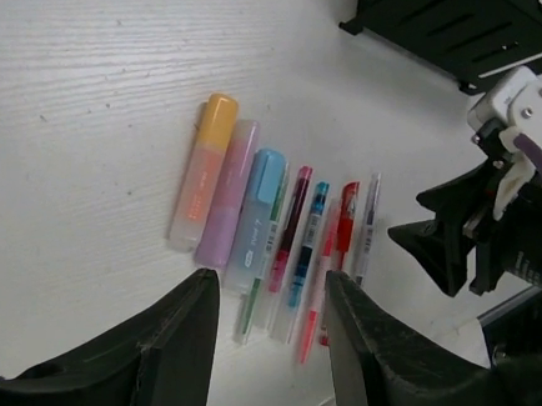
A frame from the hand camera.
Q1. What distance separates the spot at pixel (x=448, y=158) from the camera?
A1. Roughly 51.2 centimeters

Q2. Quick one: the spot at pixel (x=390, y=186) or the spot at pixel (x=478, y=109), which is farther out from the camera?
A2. The spot at pixel (x=390, y=186)

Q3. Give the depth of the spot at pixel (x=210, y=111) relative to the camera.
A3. Roughly 37.1 centimeters

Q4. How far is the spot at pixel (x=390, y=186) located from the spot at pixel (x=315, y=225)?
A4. Roughly 9.9 centimeters

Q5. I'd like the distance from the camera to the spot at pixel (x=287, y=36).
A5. Roughly 42.5 centimeters

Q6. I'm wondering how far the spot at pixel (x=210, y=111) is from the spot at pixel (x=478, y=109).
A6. Roughly 19.0 centimeters

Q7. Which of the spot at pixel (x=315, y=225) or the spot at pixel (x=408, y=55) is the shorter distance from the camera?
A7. The spot at pixel (x=315, y=225)

